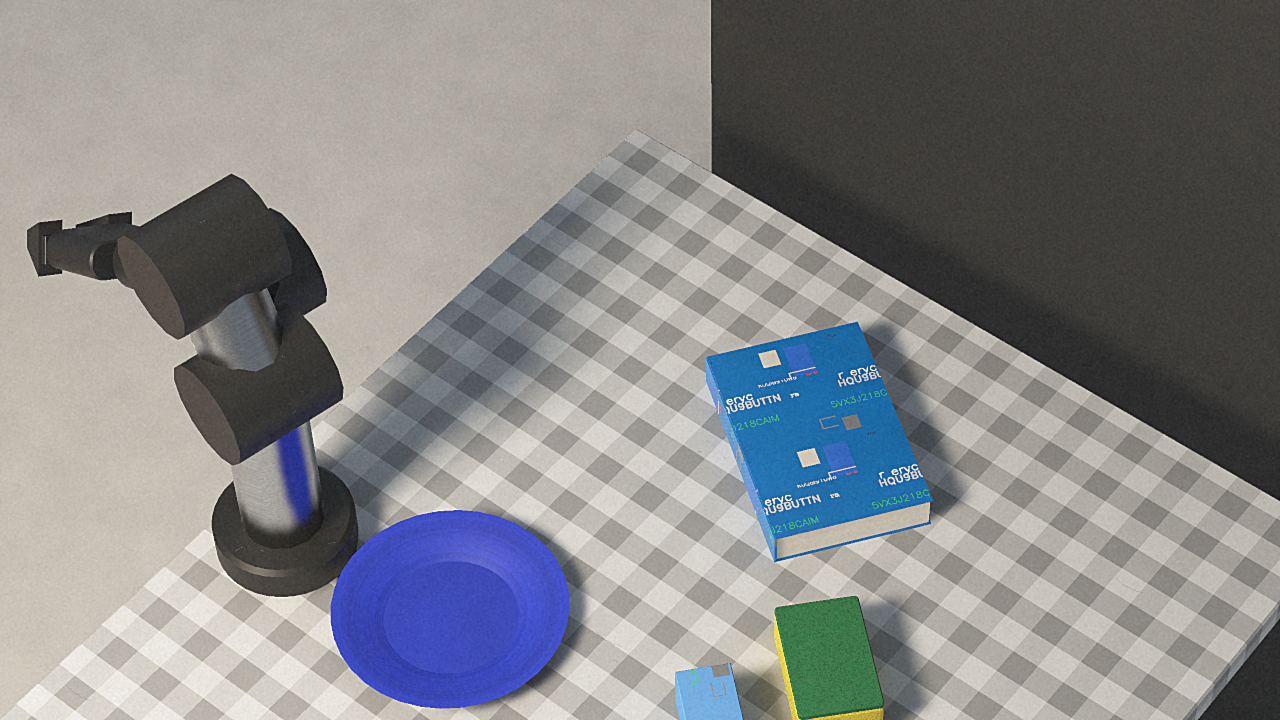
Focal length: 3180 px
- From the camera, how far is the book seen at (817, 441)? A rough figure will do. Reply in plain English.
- The depth at the book seen at (817, 441) is 2.5 meters.
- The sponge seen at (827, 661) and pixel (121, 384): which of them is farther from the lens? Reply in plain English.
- Comparing the sponge seen at (827, 661) with pixel (121, 384), the object at greater depth is pixel (121, 384).
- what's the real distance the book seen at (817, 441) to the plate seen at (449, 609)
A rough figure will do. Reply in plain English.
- The book seen at (817, 441) and the plate seen at (449, 609) sit about 0.3 meters from each other.
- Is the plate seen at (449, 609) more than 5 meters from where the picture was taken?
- Nope
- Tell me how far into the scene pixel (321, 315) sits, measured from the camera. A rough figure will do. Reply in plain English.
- From where the picture was taken, pixel (321, 315) is about 3.5 meters away.
